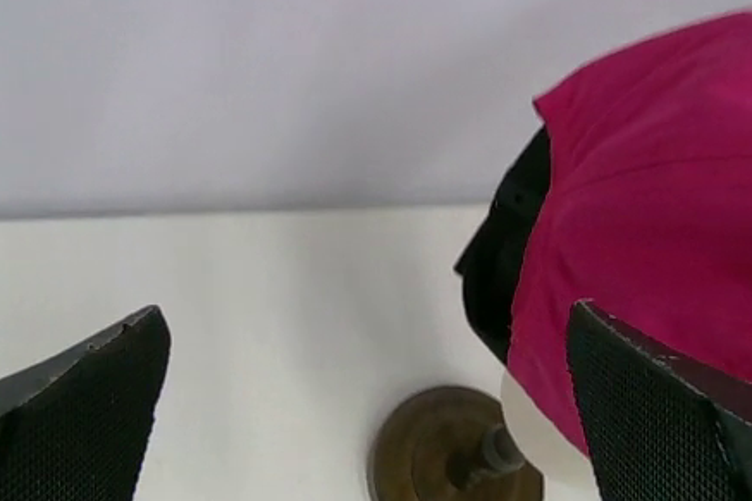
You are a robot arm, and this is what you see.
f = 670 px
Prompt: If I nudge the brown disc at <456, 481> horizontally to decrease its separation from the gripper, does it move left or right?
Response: left

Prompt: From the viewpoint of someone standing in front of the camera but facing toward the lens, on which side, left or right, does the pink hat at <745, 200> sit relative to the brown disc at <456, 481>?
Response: left

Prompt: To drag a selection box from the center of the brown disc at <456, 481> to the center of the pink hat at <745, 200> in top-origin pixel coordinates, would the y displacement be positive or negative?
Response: negative

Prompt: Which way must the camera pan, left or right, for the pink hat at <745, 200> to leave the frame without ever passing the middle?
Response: left

